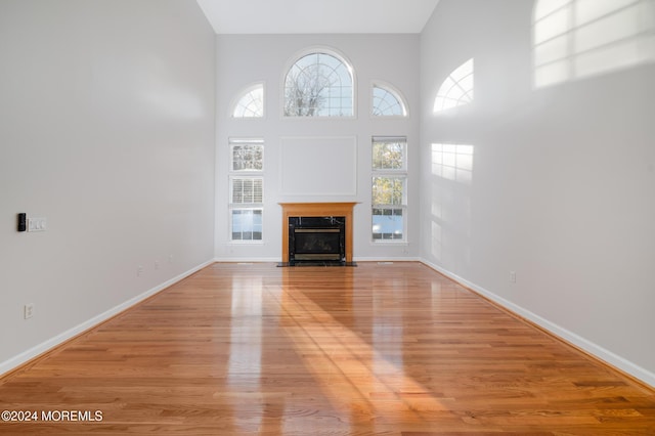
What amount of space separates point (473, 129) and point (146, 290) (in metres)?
4.57

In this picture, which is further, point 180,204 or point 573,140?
point 180,204

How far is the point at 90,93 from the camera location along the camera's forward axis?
305 centimetres

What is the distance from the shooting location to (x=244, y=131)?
680 cm

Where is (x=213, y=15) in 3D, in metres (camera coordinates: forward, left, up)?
(6.10, 2.05, 3.63)

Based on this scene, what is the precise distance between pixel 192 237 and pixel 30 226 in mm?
3192

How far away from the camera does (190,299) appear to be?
408 cm

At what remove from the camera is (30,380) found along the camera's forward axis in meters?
2.14

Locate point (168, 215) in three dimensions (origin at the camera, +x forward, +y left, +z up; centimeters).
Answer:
(464, 217, 3)

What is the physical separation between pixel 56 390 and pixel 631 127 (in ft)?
13.1

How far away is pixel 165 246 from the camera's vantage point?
4586mm

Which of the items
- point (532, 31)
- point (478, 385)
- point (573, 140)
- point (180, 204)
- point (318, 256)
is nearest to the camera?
point (478, 385)

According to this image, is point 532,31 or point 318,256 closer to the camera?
point 532,31

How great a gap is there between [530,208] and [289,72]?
535 centimetres

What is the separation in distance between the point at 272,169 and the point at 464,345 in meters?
5.04

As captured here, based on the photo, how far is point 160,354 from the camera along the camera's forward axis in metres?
2.52

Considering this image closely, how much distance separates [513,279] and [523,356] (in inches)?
49.0

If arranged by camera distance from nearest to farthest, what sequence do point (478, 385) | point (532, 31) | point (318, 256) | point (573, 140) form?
point (478, 385) → point (573, 140) → point (532, 31) → point (318, 256)

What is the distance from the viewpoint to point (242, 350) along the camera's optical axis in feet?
8.53

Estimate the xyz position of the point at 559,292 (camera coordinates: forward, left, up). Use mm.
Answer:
(2900, -1978, -633)

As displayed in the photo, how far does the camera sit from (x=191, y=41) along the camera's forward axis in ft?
17.9

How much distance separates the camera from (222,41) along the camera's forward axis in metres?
6.74

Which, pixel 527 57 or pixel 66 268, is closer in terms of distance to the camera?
pixel 66 268
